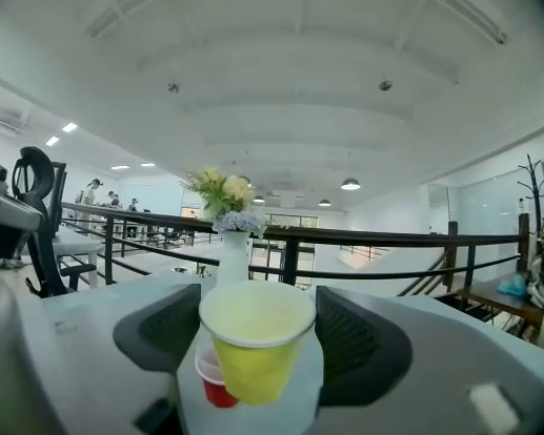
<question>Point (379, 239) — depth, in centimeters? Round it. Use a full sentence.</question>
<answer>Along the camera's viewing axis, point (379, 239) is 76 cm out.</answer>
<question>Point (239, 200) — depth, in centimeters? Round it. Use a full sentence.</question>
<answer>Along the camera's viewing axis, point (239, 200) is 40 cm out.</answer>
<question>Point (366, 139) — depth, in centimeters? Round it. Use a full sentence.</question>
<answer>Along the camera's viewing axis, point (366, 139) is 376 cm out.</answer>
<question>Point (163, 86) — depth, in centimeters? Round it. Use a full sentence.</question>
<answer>Along the camera's viewing axis, point (163, 86) is 211 cm out.</answer>
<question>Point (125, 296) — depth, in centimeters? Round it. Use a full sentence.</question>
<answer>Along the camera's viewing axis, point (125, 296) is 35 cm out.</answer>
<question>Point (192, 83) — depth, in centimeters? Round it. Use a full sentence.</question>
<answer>Along the camera's viewing axis, point (192, 83) is 225 cm out.</answer>
